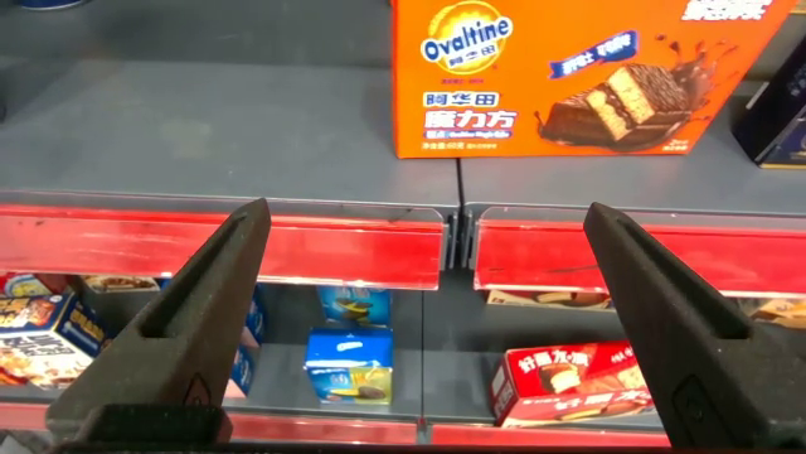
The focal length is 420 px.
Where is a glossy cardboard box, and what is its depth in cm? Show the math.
Pixel: (573, 76)
Endpoints: (393, 79), (742, 79)
Span in the image = 742 - 393 = 349 px
True span ≈ 19.2 cm
Distance = focal length * true span / span in the image = 420 * 19.2 / 349 = 23.1 cm
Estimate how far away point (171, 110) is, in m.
0.286
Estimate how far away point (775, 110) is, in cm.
25.1
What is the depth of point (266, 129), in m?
0.276
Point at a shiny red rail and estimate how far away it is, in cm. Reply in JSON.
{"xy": [353, 246], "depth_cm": 23.6}
